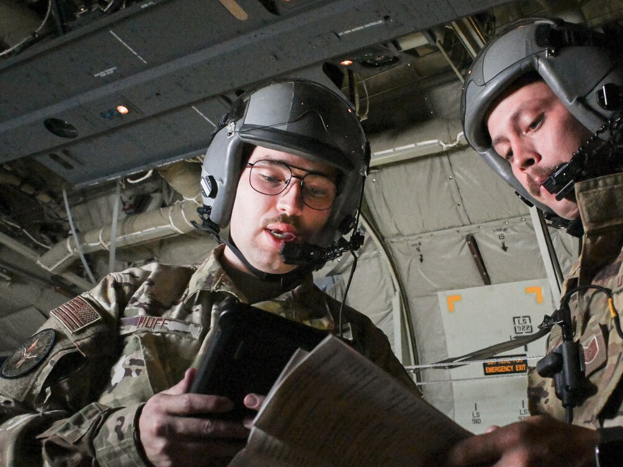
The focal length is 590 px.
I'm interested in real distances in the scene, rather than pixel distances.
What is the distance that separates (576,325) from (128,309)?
122 centimetres

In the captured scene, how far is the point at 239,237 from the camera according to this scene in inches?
74.9

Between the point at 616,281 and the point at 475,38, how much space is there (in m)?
2.29

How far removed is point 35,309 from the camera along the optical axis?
6560 mm

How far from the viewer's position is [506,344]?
3.88 m

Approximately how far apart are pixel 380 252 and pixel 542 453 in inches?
151

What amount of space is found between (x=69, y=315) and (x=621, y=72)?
1.61m

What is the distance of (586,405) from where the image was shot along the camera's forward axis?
1.07 metres

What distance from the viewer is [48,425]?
4.98 feet

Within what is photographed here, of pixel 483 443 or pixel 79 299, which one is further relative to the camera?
pixel 79 299

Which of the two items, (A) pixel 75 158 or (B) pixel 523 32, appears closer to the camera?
(B) pixel 523 32

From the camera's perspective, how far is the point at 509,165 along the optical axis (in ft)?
6.00

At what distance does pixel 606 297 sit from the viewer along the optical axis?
1.20 m

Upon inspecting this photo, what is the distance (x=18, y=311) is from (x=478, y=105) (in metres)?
6.14

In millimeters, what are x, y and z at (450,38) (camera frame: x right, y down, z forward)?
(780, -1069, 3313)

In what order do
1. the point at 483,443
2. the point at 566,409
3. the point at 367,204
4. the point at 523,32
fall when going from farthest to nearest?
the point at 367,204, the point at 523,32, the point at 566,409, the point at 483,443

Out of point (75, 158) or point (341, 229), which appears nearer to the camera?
point (341, 229)

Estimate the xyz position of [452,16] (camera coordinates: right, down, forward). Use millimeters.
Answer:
(644, -968, 2707)

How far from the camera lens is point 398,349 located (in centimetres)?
450

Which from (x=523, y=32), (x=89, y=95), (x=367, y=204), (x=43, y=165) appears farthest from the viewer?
(x=43, y=165)

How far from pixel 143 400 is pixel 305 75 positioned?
209 centimetres

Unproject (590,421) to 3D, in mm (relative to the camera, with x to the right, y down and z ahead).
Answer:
(525, 354, 1027)

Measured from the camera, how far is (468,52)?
339cm
